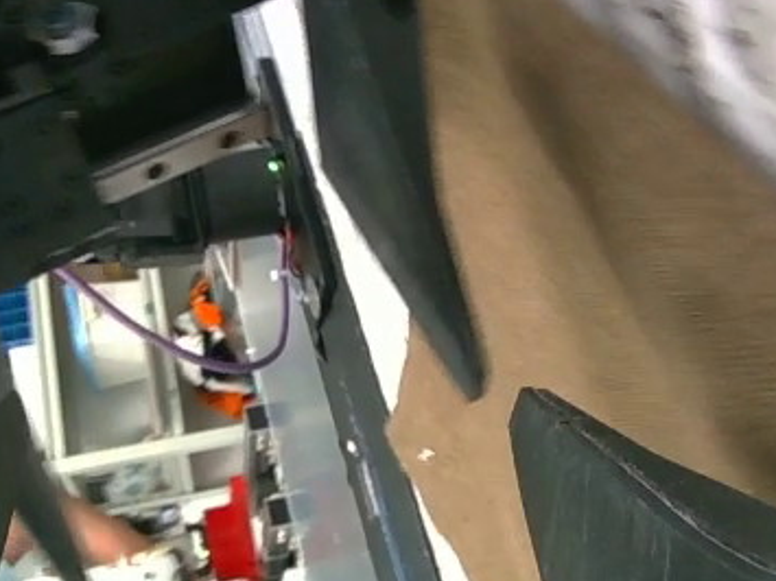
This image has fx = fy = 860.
[request] Still short of the cloth located at 652,282 after the jaws advance 2.4 centimetres straight ahead? Yes or no?
[reply] yes
[request] How far left or right of the fingertips is the cloth located at 652,282? Measure in cm. Reply in plain English.
[reply] Probably 8.4 centimetres to the right.
